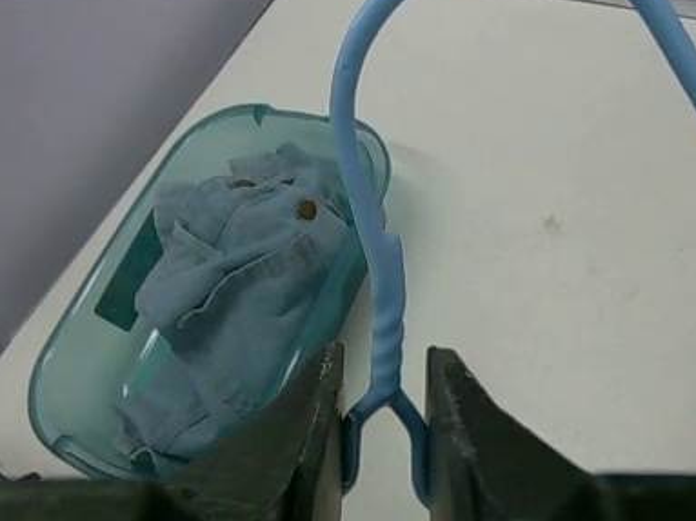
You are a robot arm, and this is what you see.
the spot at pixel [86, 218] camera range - 887 mm
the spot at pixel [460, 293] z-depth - 617 mm
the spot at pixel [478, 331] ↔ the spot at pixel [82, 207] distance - 529 mm
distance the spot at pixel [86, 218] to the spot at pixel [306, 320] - 438 mm
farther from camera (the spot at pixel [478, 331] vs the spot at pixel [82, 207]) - The spot at pixel [82, 207]
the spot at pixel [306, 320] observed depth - 570 mm
